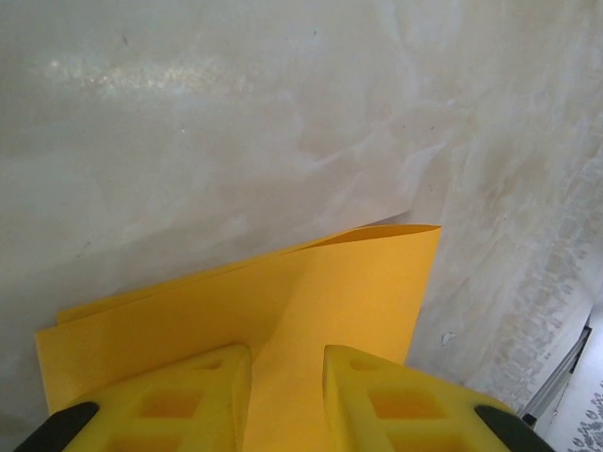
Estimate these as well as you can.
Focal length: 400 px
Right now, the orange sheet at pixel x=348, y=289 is 2.7 cm from the gripper tips.
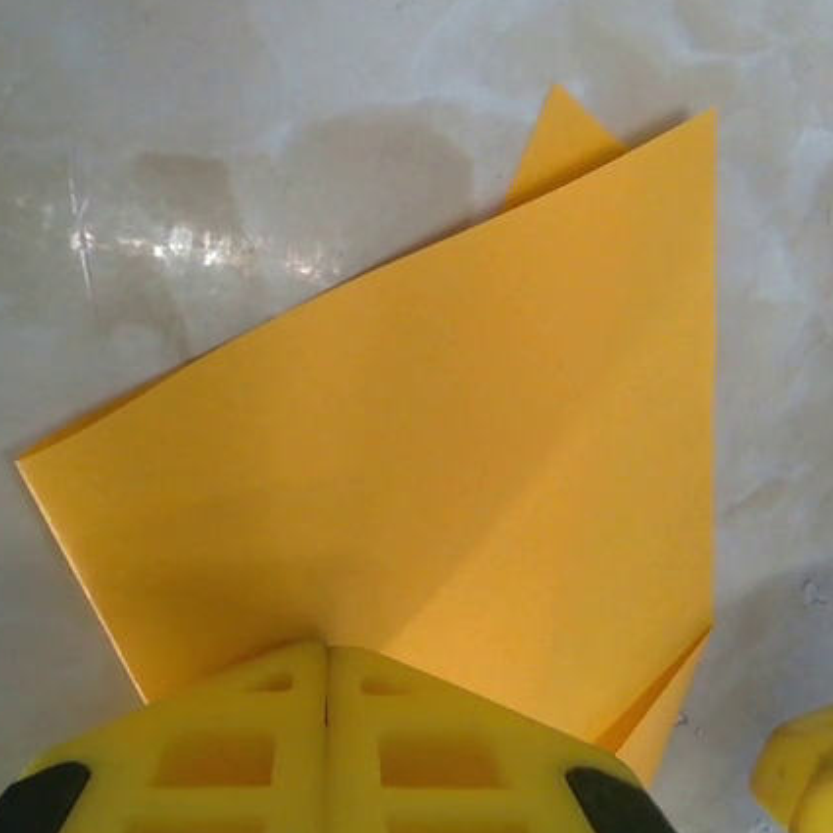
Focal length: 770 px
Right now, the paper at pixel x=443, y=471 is 3.0 cm from the gripper tips.
